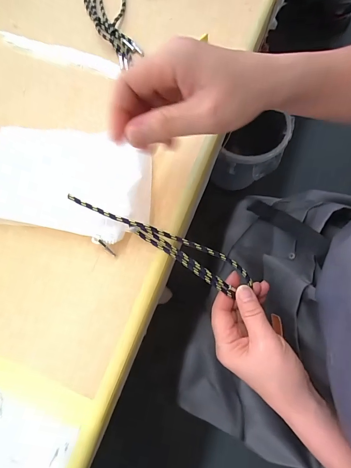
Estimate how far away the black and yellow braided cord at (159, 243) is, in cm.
30.4
